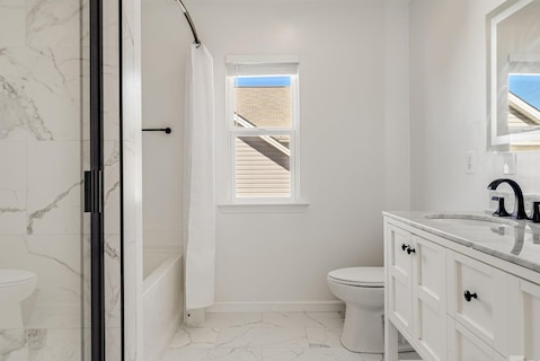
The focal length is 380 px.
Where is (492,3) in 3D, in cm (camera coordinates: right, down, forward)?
(109, -87, 189)

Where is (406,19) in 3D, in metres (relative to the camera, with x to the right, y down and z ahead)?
(1.06, -1.25, 2.99)

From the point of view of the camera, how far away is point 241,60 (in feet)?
9.72

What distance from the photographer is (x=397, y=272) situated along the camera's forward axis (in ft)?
5.70

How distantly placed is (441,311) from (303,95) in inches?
81.2

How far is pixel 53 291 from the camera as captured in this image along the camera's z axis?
939mm

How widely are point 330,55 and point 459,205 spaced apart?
1494 millimetres

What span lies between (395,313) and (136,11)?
5.39 ft

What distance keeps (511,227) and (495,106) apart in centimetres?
75

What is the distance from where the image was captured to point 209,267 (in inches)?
107

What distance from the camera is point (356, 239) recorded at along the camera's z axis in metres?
3.00

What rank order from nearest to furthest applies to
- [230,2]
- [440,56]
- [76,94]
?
1. [76,94]
2. [440,56]
3. [230,2]

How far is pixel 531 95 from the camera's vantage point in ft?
5.30

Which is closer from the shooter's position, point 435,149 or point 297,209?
point 435,149

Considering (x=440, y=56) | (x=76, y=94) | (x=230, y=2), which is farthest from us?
(x=230, y=2)

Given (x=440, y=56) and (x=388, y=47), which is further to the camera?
(x=388, y=47)

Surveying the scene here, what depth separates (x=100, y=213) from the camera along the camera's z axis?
1084 millimetres

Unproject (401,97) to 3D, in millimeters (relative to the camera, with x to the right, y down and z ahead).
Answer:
(1030, -648, 2998)

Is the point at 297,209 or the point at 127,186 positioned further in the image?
the point at 297,209

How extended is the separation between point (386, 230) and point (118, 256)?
1.27m

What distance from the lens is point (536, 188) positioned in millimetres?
1600

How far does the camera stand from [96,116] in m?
1.07

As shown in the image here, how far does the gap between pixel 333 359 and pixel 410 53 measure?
2.26 meters
